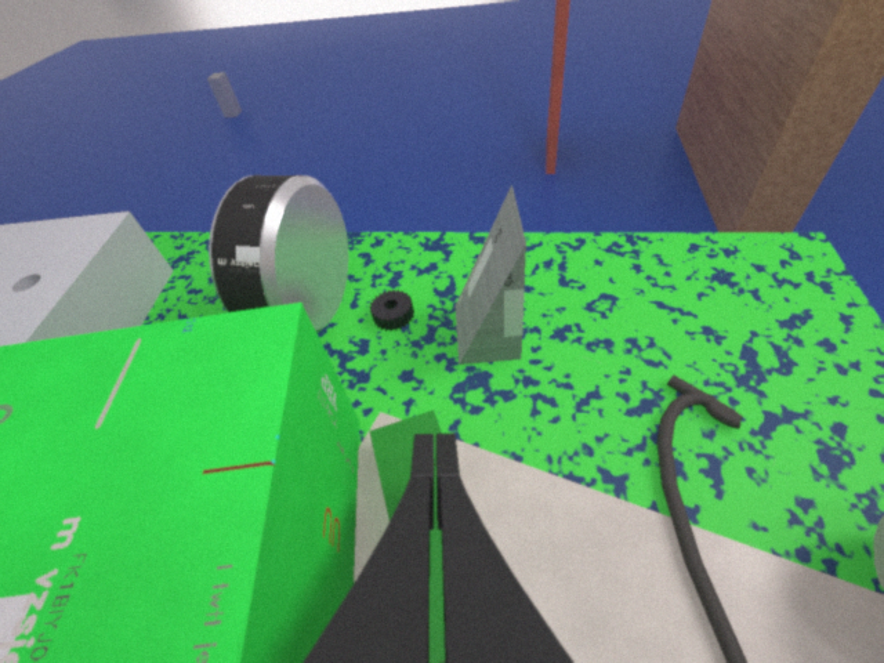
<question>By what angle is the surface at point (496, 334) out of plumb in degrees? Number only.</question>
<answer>0</answer>
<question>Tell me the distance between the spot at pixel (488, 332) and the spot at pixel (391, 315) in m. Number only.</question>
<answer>0.06</answer>
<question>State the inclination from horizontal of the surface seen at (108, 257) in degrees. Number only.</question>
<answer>90</answer>
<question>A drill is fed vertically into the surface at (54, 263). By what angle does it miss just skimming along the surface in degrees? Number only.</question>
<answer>90</answer>
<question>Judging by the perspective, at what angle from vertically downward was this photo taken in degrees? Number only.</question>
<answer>42</answer>
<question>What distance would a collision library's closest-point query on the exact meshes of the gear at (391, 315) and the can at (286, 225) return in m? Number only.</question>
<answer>0.02</answer>
